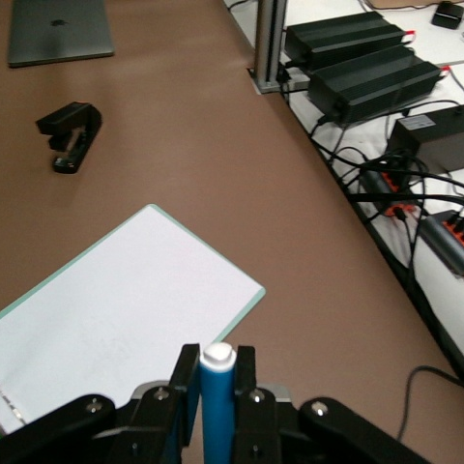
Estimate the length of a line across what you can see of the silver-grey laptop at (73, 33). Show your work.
Actual size ~ 21.7 cm
Endpoints: (10, 33), (109, 33)
Size in the image = 109 - 10 = 99 px
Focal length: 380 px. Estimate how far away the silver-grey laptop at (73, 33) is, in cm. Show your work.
Depth = focal length * actual size / size in the image = 380 * 21.7 / 99 = 83.3 cm
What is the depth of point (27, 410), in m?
0.382
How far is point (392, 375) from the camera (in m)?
0.425
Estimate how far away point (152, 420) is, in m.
0.102
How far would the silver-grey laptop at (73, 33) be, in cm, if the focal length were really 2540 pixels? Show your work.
Depth = focal length * actual size / size in the image = 2540 * 21.7 / 99 = 556.7 cm
